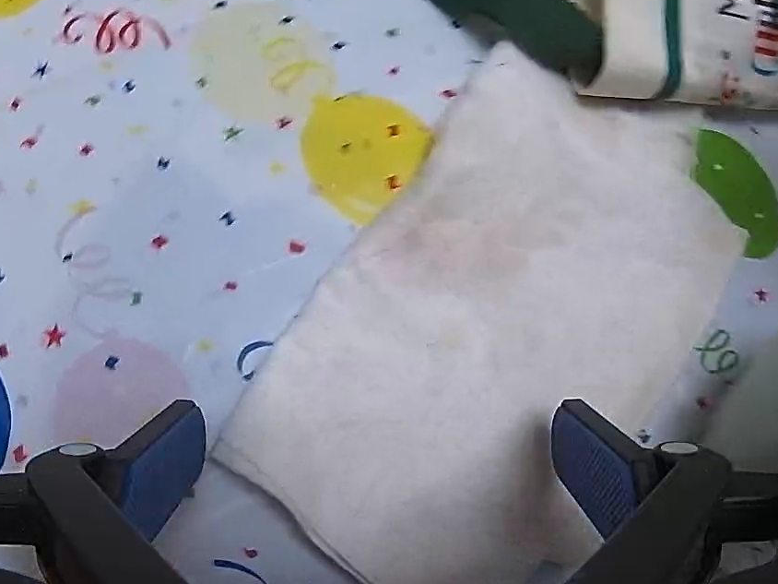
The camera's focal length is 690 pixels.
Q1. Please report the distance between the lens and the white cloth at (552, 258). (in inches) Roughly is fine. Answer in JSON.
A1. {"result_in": 7}

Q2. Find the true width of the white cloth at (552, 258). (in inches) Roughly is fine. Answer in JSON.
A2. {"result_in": 4}

